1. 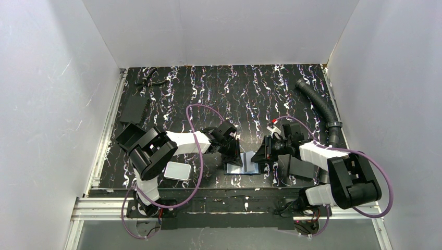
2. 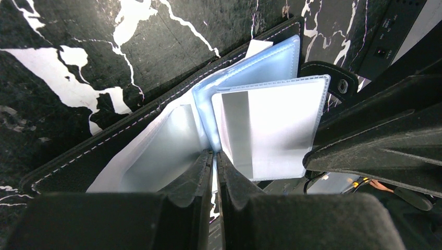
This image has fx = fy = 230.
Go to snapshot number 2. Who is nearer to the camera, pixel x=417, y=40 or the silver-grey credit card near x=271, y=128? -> silver-grey credit card near x=271, y=128
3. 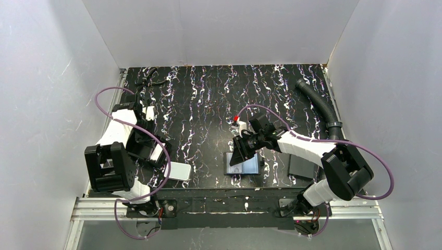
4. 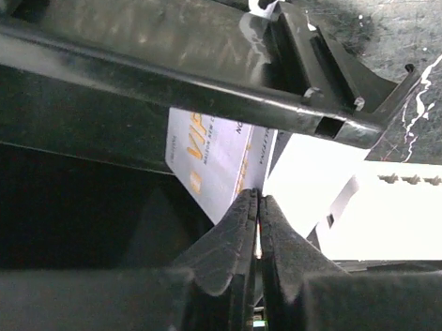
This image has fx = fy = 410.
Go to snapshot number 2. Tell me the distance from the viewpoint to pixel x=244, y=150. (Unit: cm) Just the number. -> 14.5
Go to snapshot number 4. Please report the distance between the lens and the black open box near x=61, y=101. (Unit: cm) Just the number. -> 18.9
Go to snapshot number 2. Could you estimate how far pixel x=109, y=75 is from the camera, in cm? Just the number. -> 8.6
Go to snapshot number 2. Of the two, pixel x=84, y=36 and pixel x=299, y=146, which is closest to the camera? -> pixel x=84, y=36
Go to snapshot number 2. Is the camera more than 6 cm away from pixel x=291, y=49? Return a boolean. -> True
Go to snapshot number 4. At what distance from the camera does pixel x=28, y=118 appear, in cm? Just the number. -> 19.4
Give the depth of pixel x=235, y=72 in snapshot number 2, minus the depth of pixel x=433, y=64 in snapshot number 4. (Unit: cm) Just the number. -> -7.0
